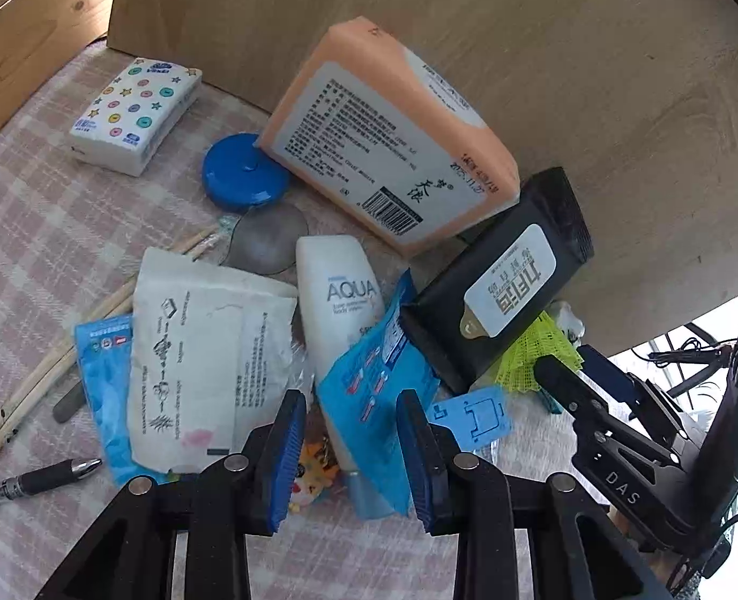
> Taking 27 centimeters as the threshold, is pixel <113, 294> beyond it from the camera?
no
> i need the depth for pixel <383, 431>
Answer in cm. Answer in a sentence.
The picture puts pixel <383, 431> at a depth of 13.3 centimeters.
> What depth would a depth sensor at the camera report for pixel <491, 466> (cm)? Answer in a sentence.
Judging by eye, pixel <491, 466> is 7.3 centimeters from the camera.
> So how far away from us is pixel <177, 465> in this picture (cm)? Answer in a sentence.
From the viewpoint of this photo, pixel <177, 465> is 10.6 centimeters away.
> Give me the depth of pixel <217, 314>. Answer in cm. Answer in a sentence.
Pixel <217, 314> has a depth from the camera of 12.5 centimeters.
> Which object has the greater depth, pixel <230, 458> or pixel <192, 243>? Answer in a sentence.
Measured from the camera, the farther of pixel <230, 458> and pixel <192, 243> is pixel <192, 243>.
